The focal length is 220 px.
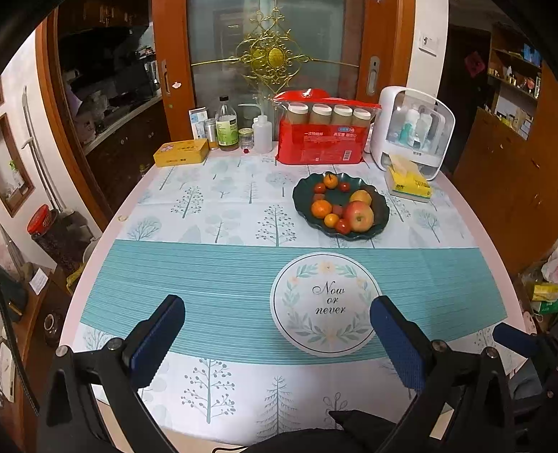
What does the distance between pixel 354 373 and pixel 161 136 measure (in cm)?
236.2

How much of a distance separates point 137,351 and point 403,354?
0.110 metres

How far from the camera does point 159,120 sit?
1.800 metres

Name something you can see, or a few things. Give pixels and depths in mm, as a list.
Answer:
- yellow tin (181, 153): 660 mm
- empty white round plate (326, 304): 361 mm
- yellow tissue pack (409, 183): 550 mm
- red-yellow apple (359, 216): 442 mm
- dark green wavy plate (383, 207): 490 mm

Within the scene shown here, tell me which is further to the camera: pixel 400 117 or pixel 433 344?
pixel 400 117

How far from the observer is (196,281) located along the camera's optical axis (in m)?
0.384

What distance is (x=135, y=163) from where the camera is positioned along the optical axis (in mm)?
1486

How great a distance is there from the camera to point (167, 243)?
0.446 metres

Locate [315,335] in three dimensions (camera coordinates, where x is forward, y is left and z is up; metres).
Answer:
(0.321, -0.059, -0.174)

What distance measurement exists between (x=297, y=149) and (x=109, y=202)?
1.336 metres

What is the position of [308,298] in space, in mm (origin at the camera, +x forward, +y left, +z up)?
(369, -53, -125)

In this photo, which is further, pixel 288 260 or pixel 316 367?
pixel 288 260

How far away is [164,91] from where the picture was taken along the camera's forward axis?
65.6cm

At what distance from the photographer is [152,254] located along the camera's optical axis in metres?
0.422

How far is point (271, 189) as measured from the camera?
0.583 metres

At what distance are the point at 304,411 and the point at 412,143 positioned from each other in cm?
75.9

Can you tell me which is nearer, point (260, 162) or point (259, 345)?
point (259, 345)

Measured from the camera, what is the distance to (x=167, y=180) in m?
0.624
